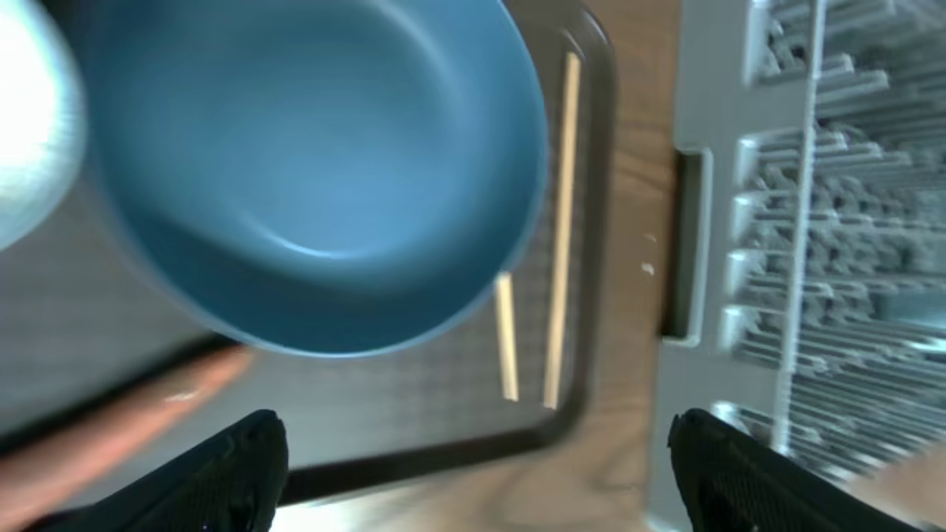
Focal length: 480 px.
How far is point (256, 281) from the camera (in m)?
0.229
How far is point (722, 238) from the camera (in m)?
0.340
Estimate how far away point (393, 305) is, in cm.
25.3
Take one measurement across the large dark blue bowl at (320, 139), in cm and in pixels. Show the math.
True span ≈ 19.4 cm
Opposite edges: (95, 178), (544, 178)
Span in the image = 544 - 95 = 449 px
